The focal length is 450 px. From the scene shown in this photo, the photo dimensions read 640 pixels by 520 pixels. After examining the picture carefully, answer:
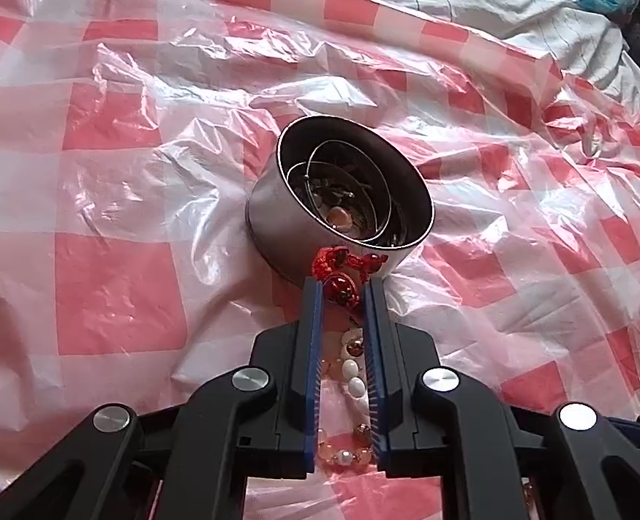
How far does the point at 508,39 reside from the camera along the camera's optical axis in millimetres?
615

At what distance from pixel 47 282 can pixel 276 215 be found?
117 mm

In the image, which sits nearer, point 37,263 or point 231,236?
point 37,263

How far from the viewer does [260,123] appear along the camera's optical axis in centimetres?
29.0

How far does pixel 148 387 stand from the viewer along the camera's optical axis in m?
0.172

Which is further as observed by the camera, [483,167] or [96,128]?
[483,167]

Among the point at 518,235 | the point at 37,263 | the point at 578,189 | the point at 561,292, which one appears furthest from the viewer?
the point at 578,189

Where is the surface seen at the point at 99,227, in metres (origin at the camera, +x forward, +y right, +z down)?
(0.190, -0.101, -0.012)

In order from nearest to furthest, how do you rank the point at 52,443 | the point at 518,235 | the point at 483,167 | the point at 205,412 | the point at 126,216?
the point at 205,412, the point at 52,443, the point at 126,216, the point at 518,235, the point at 483,167

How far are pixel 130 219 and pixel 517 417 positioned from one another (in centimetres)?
18.3

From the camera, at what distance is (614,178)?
1.562ft

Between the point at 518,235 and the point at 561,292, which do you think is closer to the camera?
the point at 561,292

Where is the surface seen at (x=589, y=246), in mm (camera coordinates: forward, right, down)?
(344, 233, -3)

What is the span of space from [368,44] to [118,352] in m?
0.374

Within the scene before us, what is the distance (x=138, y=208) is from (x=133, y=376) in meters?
0.082

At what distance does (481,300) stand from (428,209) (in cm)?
7.6

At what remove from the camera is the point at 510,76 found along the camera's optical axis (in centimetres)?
48.1

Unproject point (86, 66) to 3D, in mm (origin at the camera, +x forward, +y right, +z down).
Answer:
(238, -150, -115)

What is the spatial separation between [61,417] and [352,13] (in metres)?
0.429

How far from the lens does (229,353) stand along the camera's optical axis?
0.201 meters

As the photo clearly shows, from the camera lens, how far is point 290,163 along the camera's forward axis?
0.823ft

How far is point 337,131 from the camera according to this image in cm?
27.2

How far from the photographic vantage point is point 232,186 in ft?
0.819
